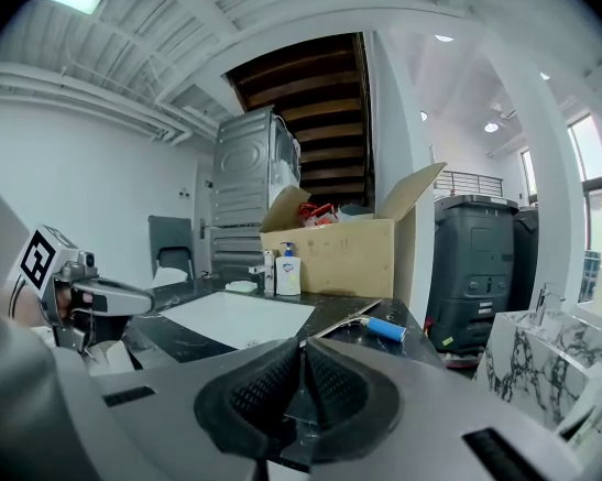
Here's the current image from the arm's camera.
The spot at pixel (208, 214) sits 2.86 m from the camera.
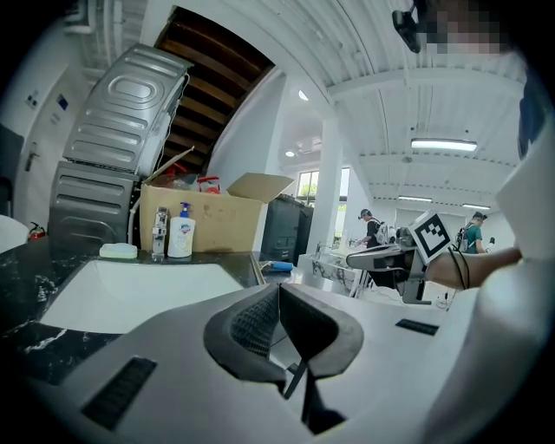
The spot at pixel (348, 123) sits 1.86 m from the camera.
